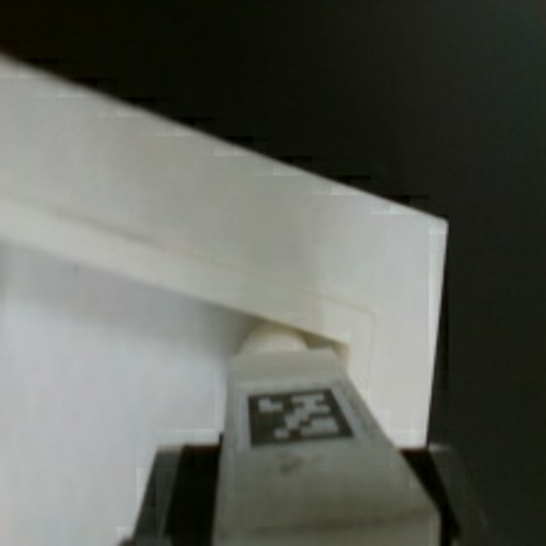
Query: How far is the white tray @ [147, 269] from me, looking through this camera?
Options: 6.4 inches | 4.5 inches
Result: 4.5 inches
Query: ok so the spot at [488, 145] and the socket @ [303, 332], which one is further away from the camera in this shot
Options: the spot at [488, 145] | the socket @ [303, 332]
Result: the spot at [488, 145]
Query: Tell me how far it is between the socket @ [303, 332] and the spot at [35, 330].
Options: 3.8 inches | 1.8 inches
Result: 3.8 inches
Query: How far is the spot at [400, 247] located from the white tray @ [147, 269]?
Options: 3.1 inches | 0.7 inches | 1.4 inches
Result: 3.1 inches
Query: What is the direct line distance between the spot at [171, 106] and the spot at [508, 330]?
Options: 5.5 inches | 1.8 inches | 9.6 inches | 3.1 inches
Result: 5.5 inches
